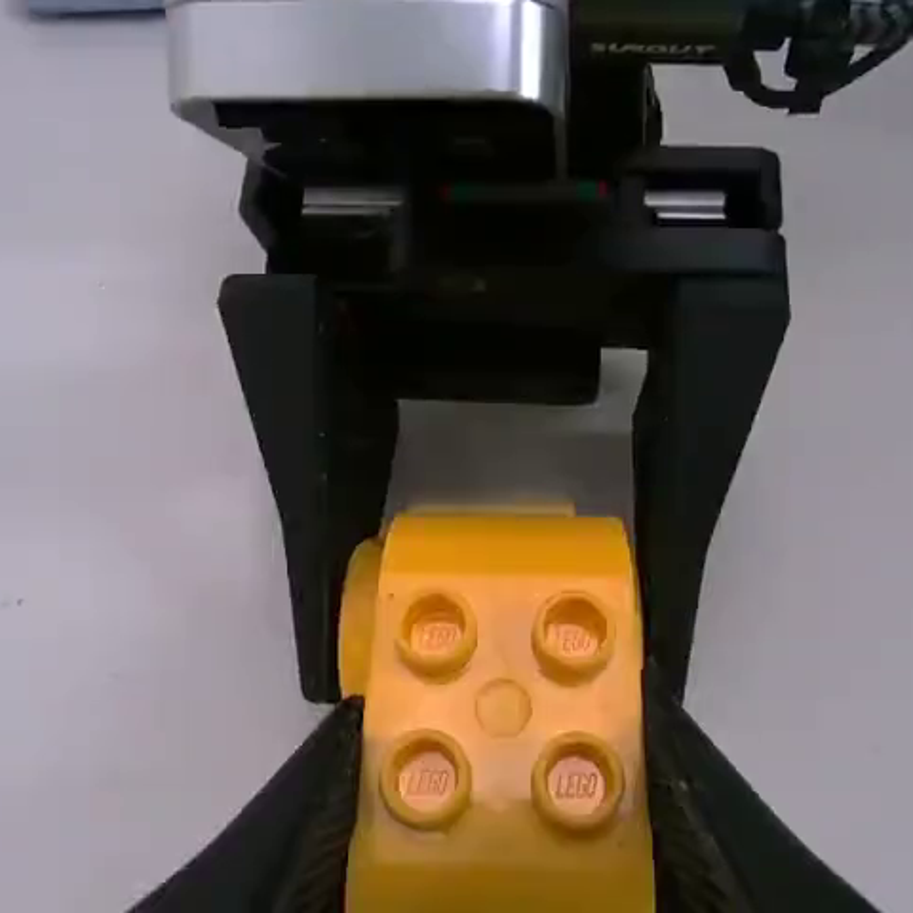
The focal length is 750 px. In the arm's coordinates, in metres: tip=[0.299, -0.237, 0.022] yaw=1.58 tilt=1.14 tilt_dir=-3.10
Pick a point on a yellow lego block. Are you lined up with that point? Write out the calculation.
Yellow lego block: pixel (506, 835)
Where the gripper would land if lowered straight down: (505, 733)
Gap right in the picture ≈ 0.001 m
Gap up in the picture ≈ -0.014 m
Picture right, in the arm's axes = (cos(yaw), sin(yaw)) = (cos(1.58), sin(1.58)) = (-0.009, 1.000)
Picture up, in the arm's axes = (-sin(yaw), cos(yaw)) = (-1.000, -0.009)
Move = gap right * picture right + gap up * picture up = 0.001 * (-0.009, 1.000) + (-0.014) * (-1.000, -0.009) = (0.014, 0.001) m
Target = tip + move = (0.299, -0.237) + (0.014, 0.001) = (0.313, -0.236) m
Distance to move = sqrt(0.014^2 + 0.001^2) = 0.014 m
Lined up (within 0.02 m)? 0.014 < 0.02, so yes
